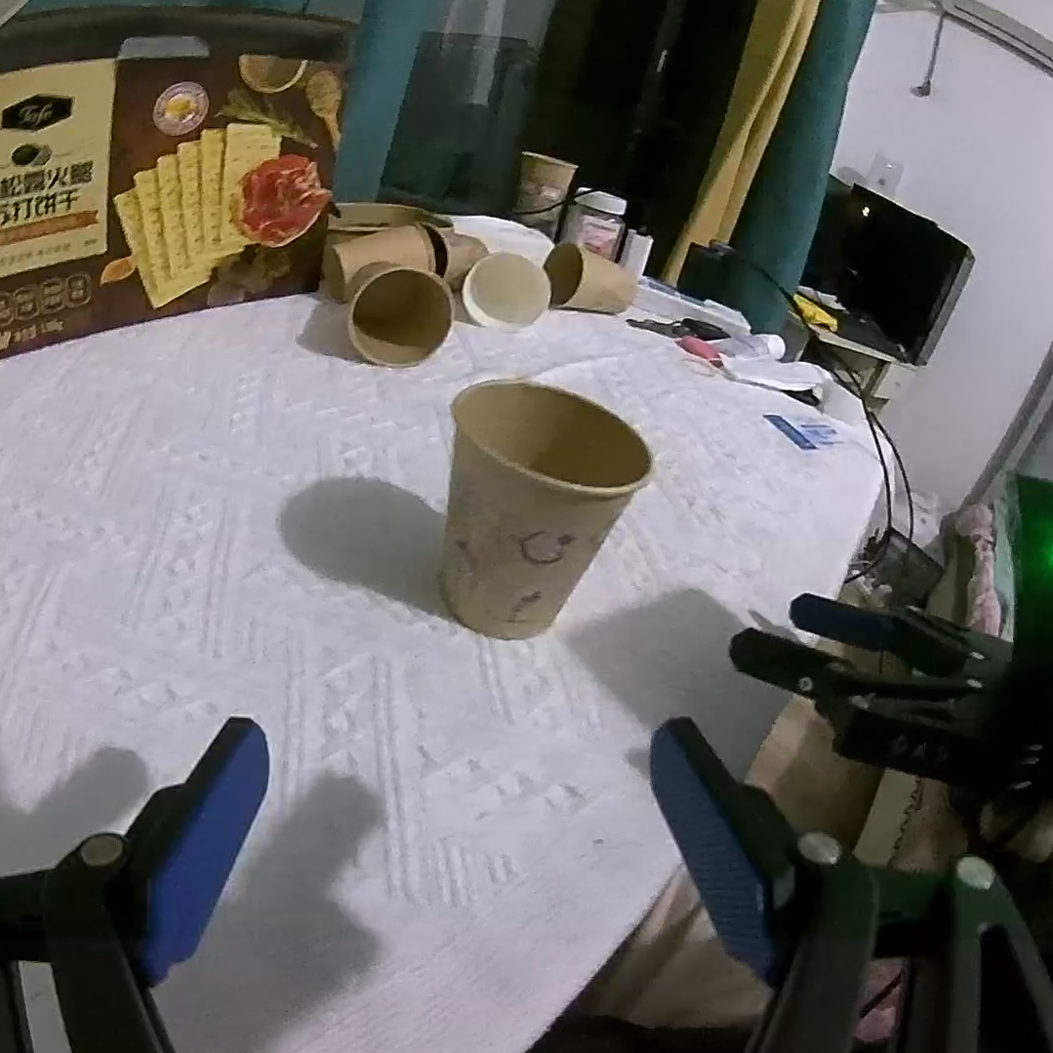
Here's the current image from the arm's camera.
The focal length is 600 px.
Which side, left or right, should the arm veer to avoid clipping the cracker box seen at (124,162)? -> right
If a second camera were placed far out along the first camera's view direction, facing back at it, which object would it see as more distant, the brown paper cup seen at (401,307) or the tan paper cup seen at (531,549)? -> the tan paper cup
